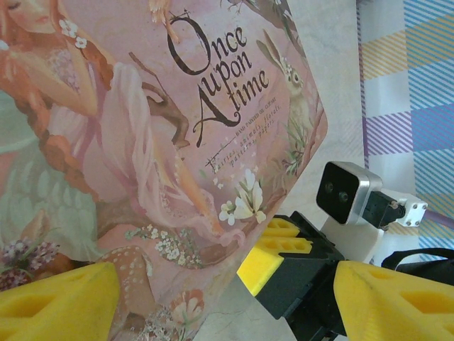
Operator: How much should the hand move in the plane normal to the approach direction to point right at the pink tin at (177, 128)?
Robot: You'd move 21 mm to the left and 35 mm up.
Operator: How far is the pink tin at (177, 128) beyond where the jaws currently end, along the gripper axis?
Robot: About 51 mm along the axis.
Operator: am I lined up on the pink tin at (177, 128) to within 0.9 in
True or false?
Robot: False
